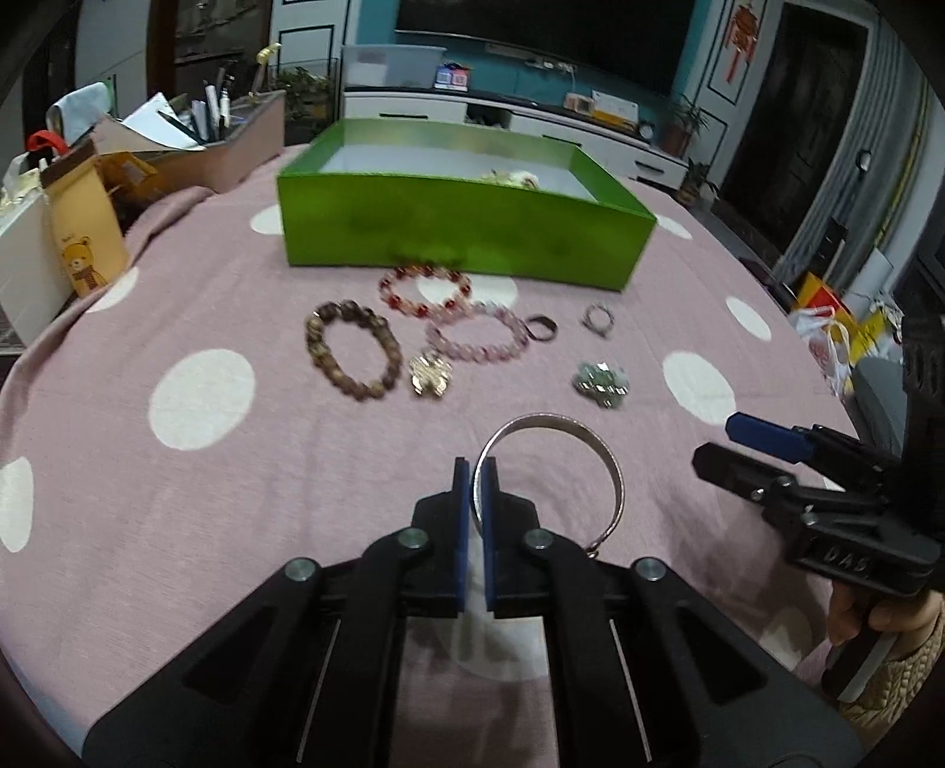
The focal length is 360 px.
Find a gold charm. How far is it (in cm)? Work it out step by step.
Location: (430, 374)
Endpoints: (409, 373), (451, 373)
Apparent size = 451 − 409 = 42 px
True size ≈ 2.2 cm
Depth = focal length × true size ÷ apparent size = 360 × 2.2 ÷ 42 = 18.9 cm
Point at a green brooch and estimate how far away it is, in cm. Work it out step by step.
Location: (602, 385)
Endpoints: (593, 401), (609, 366)
Apparent size = √((609 − 593)² + (401 − 366)²) = 38 px
True size ≈ 2.2 cm
Depth = focal length × true size ÷ apparent size = 360 × 2.2 ÷ 38 = 20.8 cm
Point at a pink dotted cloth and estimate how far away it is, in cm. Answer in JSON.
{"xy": [237, 472], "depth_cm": 14.0}
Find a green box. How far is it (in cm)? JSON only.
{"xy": [460, 231], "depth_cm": 23.5}
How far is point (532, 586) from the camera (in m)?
0.066
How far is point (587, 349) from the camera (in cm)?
23.4
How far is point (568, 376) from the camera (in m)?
0.214
